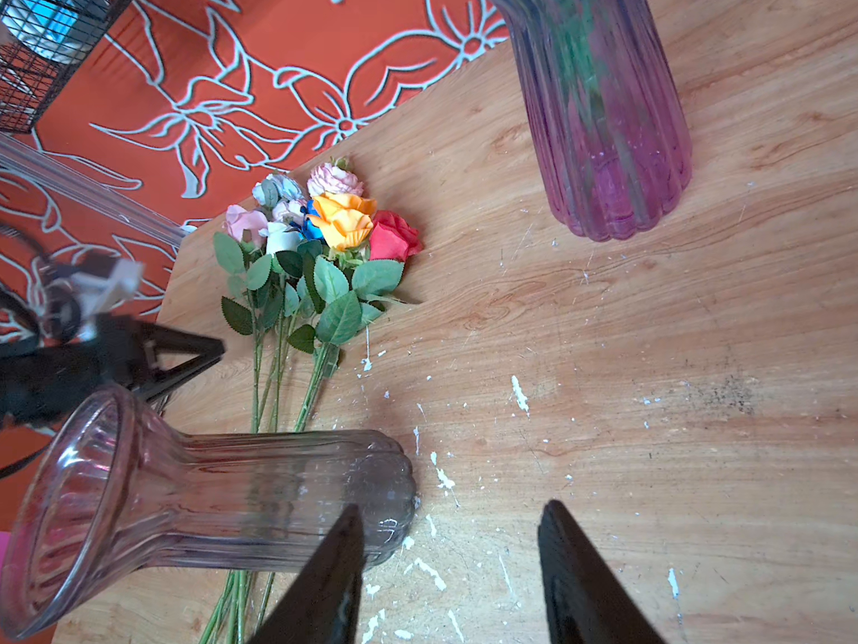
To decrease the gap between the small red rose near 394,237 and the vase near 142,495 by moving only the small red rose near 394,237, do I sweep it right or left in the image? left
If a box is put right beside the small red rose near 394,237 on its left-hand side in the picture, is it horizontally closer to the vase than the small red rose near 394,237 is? yes
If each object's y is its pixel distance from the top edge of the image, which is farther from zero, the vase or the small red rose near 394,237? the vase
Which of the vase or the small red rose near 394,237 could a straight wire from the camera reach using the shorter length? the vase
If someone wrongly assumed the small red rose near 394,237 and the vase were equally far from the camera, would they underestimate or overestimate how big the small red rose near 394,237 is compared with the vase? underestimate
